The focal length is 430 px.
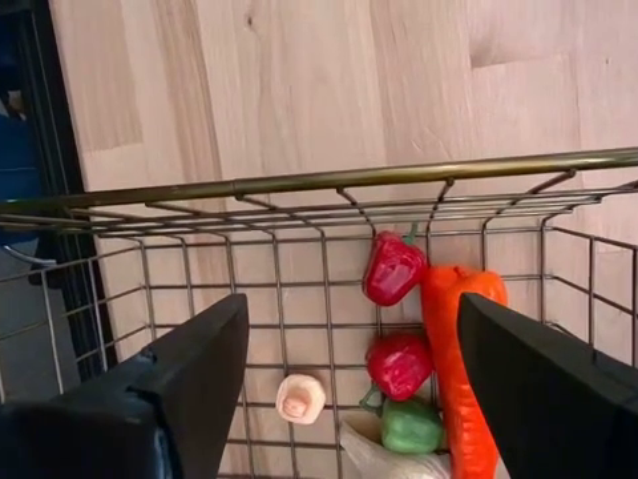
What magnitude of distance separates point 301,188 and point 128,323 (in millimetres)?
221

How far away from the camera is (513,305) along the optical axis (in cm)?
23.7

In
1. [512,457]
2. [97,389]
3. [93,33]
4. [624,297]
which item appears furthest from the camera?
[93,33]

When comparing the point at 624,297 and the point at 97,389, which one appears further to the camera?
the point at 624,297

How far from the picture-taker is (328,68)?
0.24 metres

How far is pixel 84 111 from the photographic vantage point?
269mm

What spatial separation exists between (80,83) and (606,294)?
0.33 metres

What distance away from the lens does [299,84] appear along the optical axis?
0.790ft

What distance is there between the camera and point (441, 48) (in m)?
0.22

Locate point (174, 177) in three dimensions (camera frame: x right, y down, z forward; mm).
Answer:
(-88, -38, 264)

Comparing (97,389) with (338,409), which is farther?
(338,409)

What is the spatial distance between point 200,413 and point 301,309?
191 millimetres

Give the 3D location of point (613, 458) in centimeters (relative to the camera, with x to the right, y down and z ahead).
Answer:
(4.1, 3.1, 6.0)

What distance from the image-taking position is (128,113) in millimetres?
264

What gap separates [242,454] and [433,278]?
0.17 meters

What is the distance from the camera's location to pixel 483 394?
9.6cm

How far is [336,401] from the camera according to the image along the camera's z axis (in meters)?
0.27

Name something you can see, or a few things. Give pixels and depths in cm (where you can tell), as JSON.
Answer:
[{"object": "mushroom", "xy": [298, 397], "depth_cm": 25.3}, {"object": "carrot", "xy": [459, 359]}]
